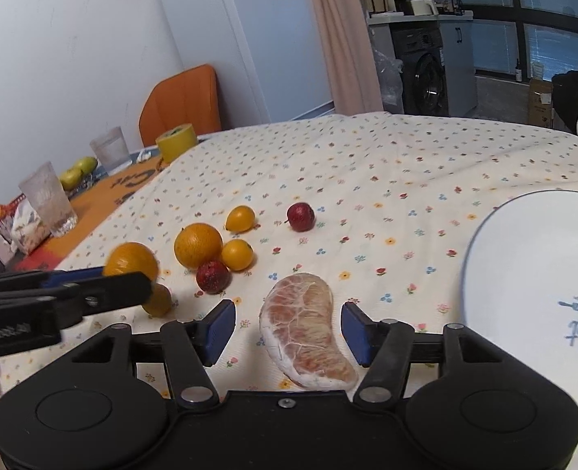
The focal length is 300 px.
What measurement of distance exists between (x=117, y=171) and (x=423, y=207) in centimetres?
67.3

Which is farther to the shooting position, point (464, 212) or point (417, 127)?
point (417, 127)

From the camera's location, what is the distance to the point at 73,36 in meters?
0.835

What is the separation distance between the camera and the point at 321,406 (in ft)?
0.179

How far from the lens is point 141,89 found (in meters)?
1.140

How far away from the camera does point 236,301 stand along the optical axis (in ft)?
0.723

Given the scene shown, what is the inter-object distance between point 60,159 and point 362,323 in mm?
1377

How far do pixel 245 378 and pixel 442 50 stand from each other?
2138 millimetres

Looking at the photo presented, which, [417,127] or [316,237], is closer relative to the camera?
[316,237]

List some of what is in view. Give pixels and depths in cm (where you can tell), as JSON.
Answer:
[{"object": "white plate", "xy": [530, 259], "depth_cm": 15.5}, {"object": "snack packet", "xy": [18, 221]}, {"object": "orange chair", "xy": [182, 100], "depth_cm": 110.3}, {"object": "yellow tape roll", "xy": [176, 140], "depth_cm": 52.7}, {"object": "peeled pomelo segment", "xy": [306, 327]}]

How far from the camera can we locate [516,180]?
242mm

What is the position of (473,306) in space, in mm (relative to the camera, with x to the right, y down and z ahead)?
(89, 34, 125)

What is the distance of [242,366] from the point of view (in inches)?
6.85

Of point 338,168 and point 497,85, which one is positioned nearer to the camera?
point 338,168

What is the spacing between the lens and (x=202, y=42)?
3.225 feet

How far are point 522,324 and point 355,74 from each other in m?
1.210

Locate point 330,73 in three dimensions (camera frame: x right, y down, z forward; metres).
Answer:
(0.166, -0.642, 1.088)

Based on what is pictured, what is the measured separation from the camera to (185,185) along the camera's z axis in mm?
419
